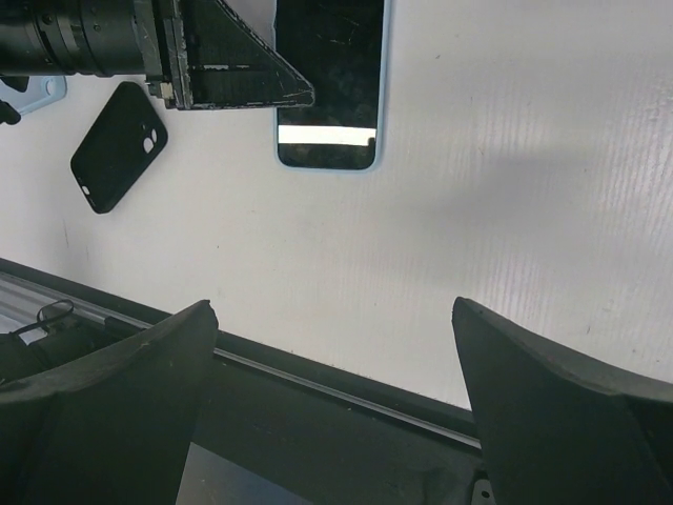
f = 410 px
With respect to the fingers, the black phone case at pixel [127, 136] is located on the left.
Along the tool axis, the black phone case at pixel [127, 136] sits beyond the tool tip by 28.5 centimeters.
